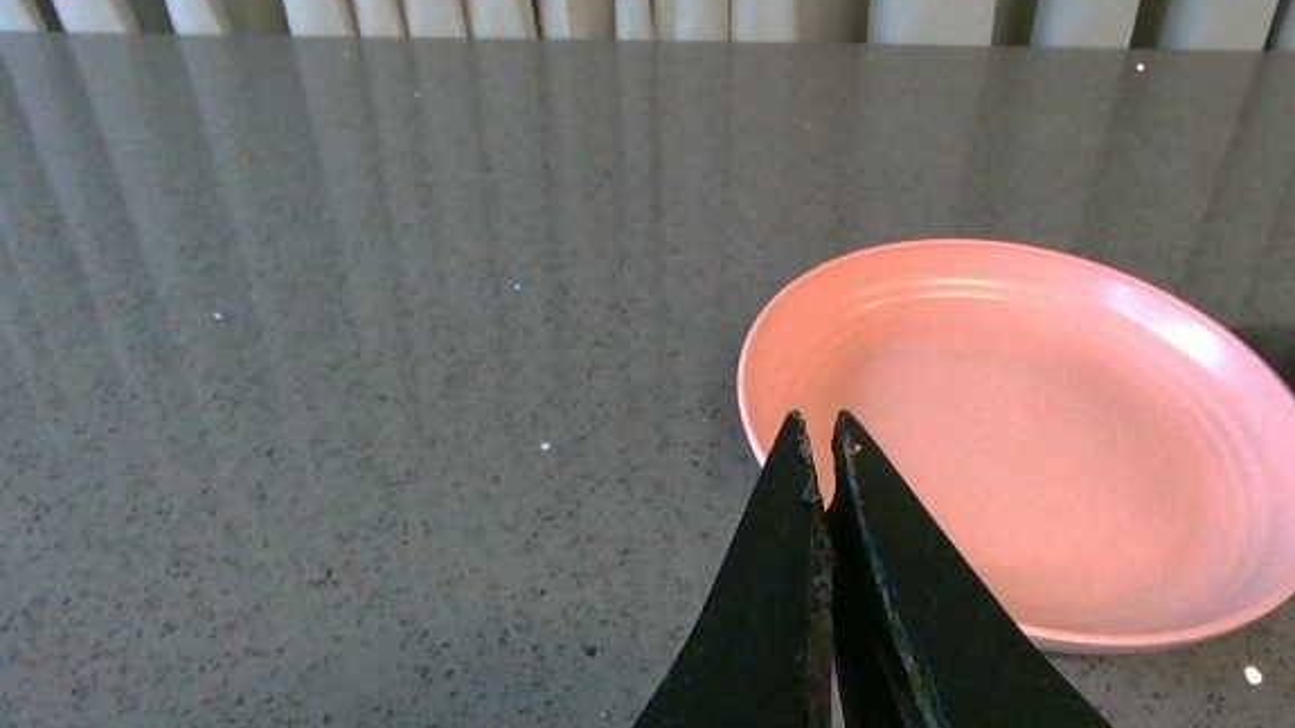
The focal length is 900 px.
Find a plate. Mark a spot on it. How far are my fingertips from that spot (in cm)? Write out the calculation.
Where the fingertips would meet: pixel (799, 425), depth: about 10.2 cm
Plate: pixel (1122, 469), depth: about 31.4 cm
Ahead = object depth - fingertip depth = 31.4 - 10.2 = 21.2 cm
Right of the fingertips: about 13.2 cm
Down from the fingertips: about 6.1 cm
Total distance = sqrt(ahead^2 + right^2 + down^2) = sqrt(21.2^2 + 13.2^2 + 6.1^2) = 25.7 cm
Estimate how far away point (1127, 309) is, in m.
0.369
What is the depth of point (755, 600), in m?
0.070
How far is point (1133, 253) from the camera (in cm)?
44.7
